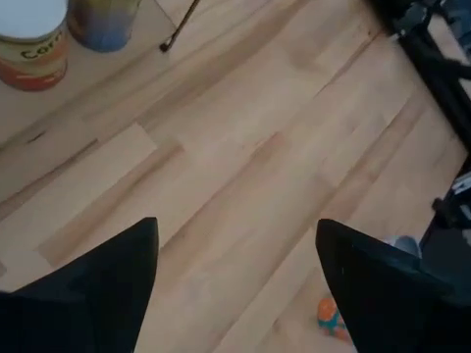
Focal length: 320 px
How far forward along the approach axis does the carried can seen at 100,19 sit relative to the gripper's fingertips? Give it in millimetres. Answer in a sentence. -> Moving straight along its axis, the tool tip reaches the level of the carried can seen at 100,19 after 218 millimetres.
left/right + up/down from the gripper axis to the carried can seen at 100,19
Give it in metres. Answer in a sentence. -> To line the gripper up with the carried can seen at 100,19 in its own frame, it should move 0.112 metres to the left and 0.094 metres up.
